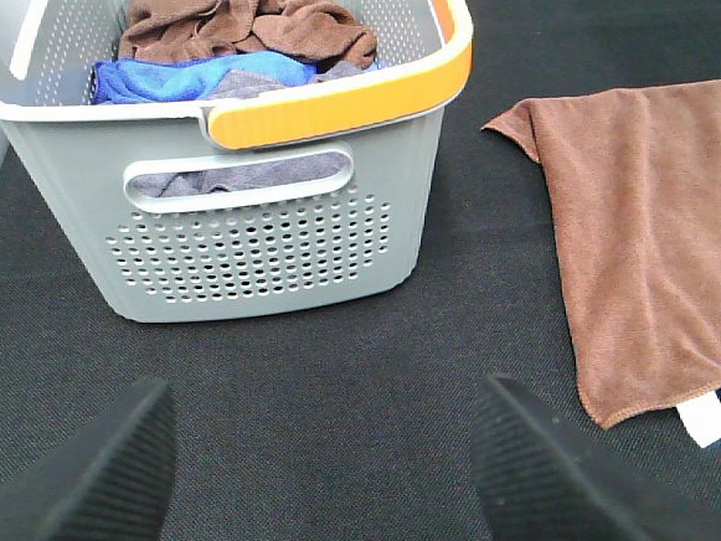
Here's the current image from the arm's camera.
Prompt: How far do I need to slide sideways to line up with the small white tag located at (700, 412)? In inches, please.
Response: That's 9.2 inches to the right.

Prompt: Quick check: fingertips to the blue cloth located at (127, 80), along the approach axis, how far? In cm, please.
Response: Around 41.0 centimeters to go.

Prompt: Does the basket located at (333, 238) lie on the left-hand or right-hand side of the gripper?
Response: Confirmed: right.

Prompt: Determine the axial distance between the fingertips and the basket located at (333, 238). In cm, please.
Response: I'd say 25.8 centimeters.

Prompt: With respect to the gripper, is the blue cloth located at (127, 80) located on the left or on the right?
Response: Left for the blue cloth located at (127, 80).

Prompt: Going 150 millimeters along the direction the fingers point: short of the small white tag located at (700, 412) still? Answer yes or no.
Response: Yes

